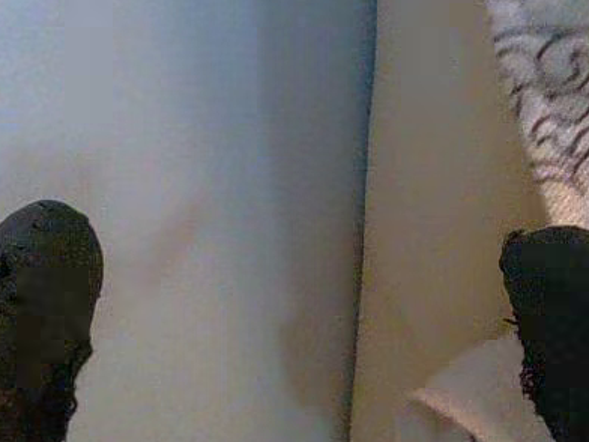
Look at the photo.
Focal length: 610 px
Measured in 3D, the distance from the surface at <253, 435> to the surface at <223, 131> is 0.34 meters.
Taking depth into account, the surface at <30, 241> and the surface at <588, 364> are 0.08 meters apart.
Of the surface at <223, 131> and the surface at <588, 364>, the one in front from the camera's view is the surface at <588, 364>.
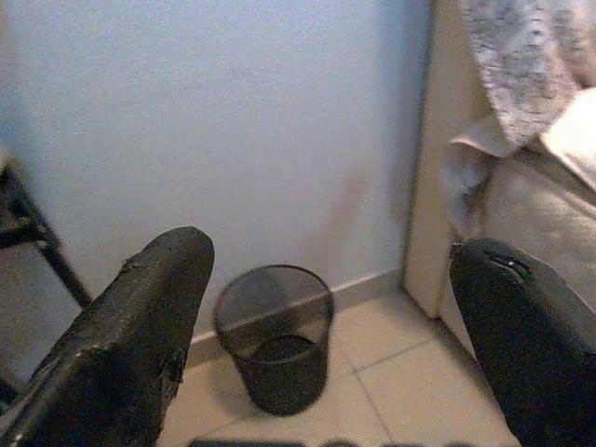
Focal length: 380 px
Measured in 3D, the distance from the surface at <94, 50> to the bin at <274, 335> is 0.71 meters.
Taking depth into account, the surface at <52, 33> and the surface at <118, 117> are 0.13 meters apart.
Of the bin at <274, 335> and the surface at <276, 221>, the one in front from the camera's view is the surface at <276, 221>.
